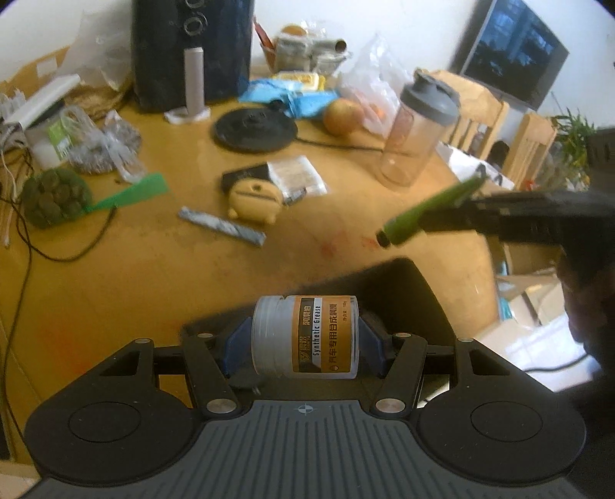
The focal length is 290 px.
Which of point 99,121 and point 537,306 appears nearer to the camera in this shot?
point 99,121

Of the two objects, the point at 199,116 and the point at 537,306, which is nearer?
the point at 199,116

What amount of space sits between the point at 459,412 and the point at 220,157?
0.414 m

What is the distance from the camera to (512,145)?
93.8 centimetres

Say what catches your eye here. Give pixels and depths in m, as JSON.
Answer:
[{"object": "dark container", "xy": [388, 286], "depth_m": 0.270}, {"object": "grease jar", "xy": [305, 337], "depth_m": 0.127}]

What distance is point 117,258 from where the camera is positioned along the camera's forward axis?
0.272 m

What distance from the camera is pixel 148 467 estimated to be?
36 mm

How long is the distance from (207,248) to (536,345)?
1.960 metres

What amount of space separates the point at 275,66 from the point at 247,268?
1.358ft

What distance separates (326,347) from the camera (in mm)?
126

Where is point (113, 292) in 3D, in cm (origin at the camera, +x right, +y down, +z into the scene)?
(-20.4, 3.5, 25.1)

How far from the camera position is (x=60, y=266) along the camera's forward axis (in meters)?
0.244

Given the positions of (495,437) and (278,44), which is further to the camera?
(278,44)

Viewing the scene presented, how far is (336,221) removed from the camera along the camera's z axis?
1.189ft

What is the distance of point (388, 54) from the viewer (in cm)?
42.0

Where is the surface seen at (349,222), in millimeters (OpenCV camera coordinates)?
(55, -48, 366)

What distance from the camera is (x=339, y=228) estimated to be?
1.172 ft

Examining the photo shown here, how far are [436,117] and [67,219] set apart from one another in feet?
1.642
